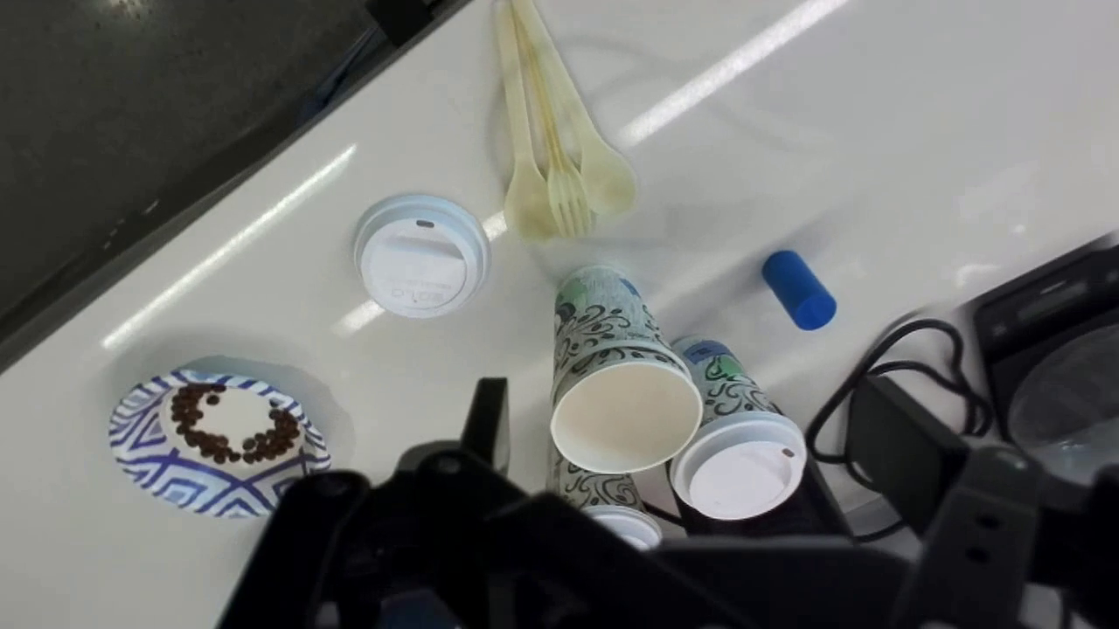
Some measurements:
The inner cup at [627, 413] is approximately 83 millimetres in width.
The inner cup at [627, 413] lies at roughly 358 millimetres from the camera.
